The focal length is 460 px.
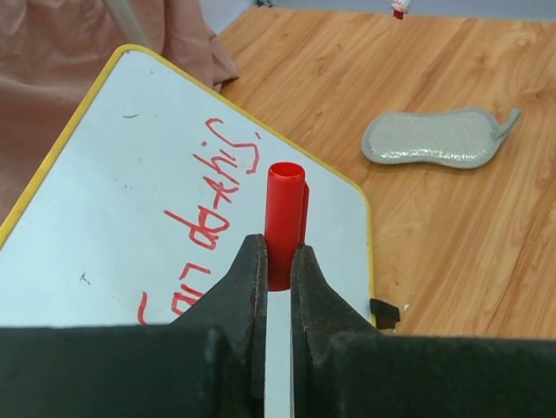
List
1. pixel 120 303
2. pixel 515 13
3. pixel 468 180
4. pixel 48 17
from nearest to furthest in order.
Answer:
pixel 120 303 < pixel 48 17 < pixel 468 180 < pixel 515 13

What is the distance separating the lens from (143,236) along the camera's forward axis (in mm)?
292

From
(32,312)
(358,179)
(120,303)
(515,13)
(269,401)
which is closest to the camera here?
(32,312)

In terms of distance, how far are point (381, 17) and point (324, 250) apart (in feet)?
1.735

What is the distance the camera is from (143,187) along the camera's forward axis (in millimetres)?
311

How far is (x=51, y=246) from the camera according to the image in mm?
254

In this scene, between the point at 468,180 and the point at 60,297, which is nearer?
the point at 60,297

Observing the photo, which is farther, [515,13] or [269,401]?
[515,13]

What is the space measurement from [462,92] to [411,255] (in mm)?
255

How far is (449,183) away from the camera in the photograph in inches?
19.29

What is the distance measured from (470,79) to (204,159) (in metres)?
0.408

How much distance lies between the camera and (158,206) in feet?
1.019

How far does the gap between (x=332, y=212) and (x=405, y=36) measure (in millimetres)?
411

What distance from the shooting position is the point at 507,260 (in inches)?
16.30

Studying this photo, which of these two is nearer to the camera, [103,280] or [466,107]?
[103,280]

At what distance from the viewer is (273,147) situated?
0.421 metres

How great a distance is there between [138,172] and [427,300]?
27.3 cm

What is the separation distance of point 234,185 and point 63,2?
0.256 meters

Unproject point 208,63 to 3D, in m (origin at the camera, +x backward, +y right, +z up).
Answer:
(-0.671, -0.104, 0.216)

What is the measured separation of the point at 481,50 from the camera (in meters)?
0.622

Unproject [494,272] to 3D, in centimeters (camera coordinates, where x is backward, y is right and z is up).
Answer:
(-41.1, 19.5, -5.7)

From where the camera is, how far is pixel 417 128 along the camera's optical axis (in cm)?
53.3

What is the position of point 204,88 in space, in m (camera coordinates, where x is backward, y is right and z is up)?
(-0.401, -0.065, 0.106)
